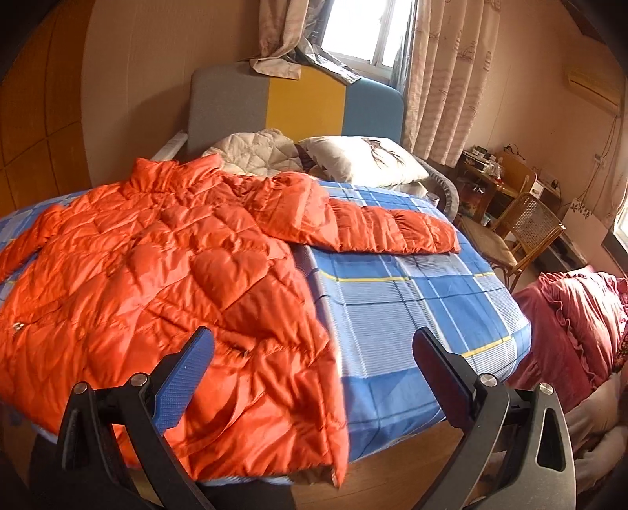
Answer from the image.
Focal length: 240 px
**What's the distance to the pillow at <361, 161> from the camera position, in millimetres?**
828

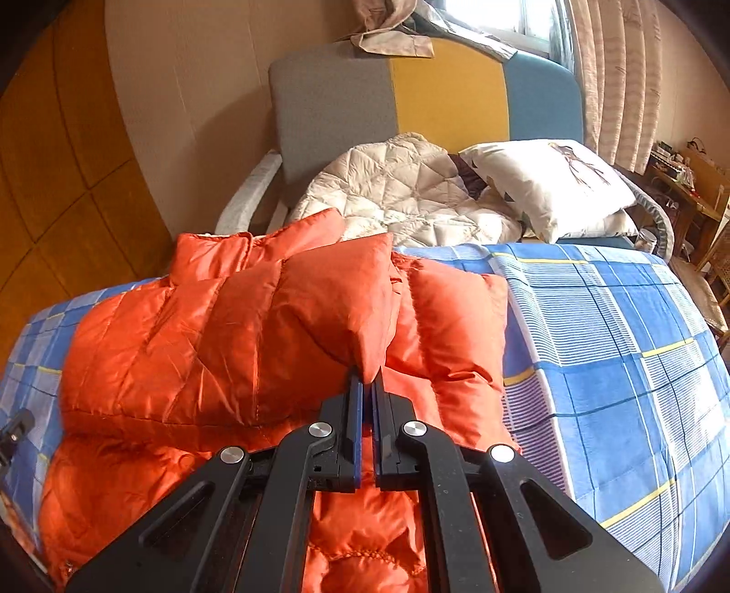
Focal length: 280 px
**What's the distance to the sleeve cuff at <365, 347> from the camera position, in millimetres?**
115

